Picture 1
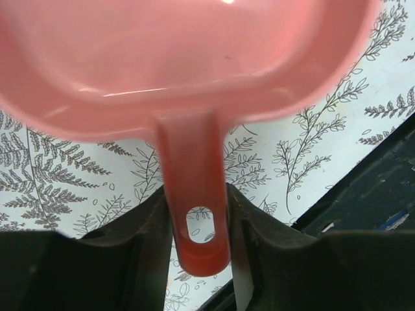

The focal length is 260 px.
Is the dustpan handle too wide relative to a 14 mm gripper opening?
yes
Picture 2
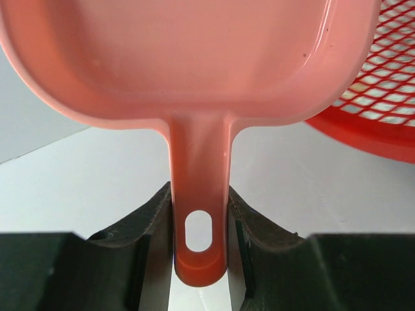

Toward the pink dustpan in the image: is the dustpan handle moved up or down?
up
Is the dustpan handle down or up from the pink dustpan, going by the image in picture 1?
down
